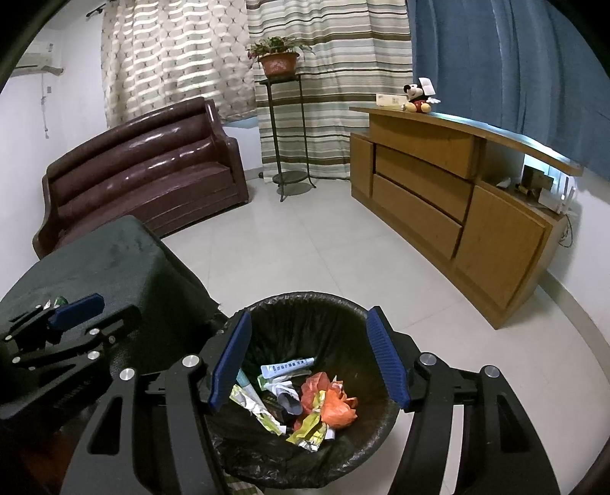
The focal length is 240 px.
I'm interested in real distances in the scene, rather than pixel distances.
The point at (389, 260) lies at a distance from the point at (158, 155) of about 198.7 centimetres.
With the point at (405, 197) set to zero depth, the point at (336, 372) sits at -76.5 centimetres.
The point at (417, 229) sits 104.6 centimetres from the camera.
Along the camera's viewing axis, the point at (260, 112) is 178.9 centimetres out.
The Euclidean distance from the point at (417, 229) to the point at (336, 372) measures 94.2 centimetres.
